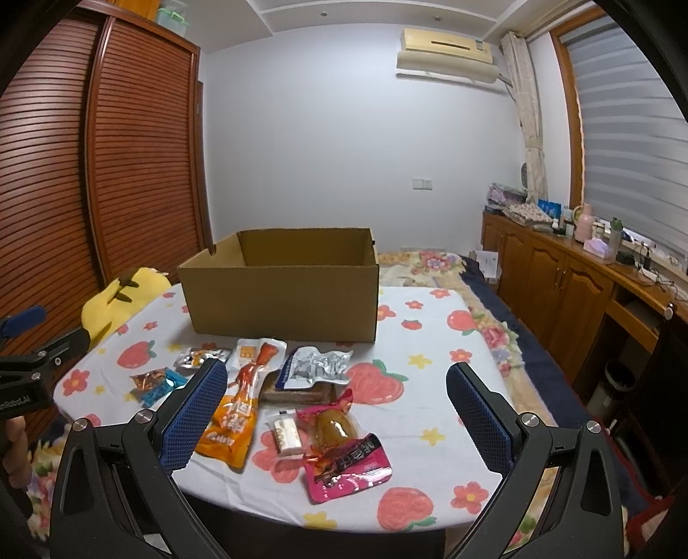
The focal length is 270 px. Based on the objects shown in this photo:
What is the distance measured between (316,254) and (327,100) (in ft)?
6.231

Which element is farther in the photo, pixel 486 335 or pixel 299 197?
pixel 299 197

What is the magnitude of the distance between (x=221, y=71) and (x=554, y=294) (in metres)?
3.119

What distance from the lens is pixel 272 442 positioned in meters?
0.228

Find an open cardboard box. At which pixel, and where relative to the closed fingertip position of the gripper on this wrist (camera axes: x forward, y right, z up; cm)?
(284, 297), offset (23.0, -7.4, 1.9)

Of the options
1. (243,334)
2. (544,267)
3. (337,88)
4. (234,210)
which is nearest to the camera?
(243,334)

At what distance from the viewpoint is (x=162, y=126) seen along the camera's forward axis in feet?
2.834

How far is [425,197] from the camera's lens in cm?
207.6

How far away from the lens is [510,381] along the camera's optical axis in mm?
594

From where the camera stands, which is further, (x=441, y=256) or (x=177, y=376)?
(x=441, y=256)

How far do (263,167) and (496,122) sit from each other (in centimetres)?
211.9

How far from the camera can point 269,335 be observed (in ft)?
1.286

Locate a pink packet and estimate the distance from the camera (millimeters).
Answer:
(340, 456), 198 millimeters

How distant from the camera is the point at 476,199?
202.3cm

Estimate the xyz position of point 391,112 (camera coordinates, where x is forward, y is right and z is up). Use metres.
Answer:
(1.801, 0.440, 1.407)

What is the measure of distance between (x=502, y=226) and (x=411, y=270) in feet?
3.366

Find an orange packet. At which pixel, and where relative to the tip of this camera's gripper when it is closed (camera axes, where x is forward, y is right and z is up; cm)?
(241, 413), offset (10.5, -9.9, -9.5)

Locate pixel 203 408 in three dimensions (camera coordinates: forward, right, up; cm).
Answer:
(7.8, -4.8, -4.4)

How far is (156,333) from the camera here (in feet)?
1.302

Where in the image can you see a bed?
[434, 262]

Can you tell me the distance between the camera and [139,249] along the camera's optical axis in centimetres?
85.2

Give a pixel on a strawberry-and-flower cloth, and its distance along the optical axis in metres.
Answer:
[430,387], 0.292 metres
